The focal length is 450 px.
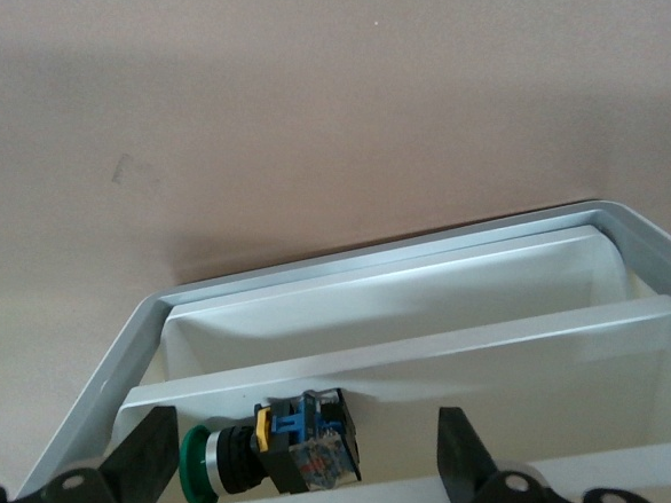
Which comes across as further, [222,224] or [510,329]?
[222,224]

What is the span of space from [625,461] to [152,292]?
0.26m

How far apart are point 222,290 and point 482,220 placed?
16.0cm

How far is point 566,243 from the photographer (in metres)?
0.23

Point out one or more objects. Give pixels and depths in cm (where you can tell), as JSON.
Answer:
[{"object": "open drawer", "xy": [425, 330]}, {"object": "green button", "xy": [270, 448], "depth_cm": 18.8}]

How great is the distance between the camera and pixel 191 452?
0.20 m

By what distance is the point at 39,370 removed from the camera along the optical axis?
12.96 inches

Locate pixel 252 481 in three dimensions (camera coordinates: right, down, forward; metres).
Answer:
(-0.038, 0.104, 0.196)

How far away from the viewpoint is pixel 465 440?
124 millimetres

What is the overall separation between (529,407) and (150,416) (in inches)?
6.51

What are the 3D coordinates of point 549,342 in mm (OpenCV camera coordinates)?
(90, 38, 185)

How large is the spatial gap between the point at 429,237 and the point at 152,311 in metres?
0.17

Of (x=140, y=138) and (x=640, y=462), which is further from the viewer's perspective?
(x=140, y=138)

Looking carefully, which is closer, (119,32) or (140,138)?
(119,32)

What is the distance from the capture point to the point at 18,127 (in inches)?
9.36

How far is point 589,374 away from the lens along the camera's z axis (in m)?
0.19

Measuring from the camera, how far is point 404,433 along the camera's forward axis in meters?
0.21

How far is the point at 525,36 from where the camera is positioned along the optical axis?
0.21 meters
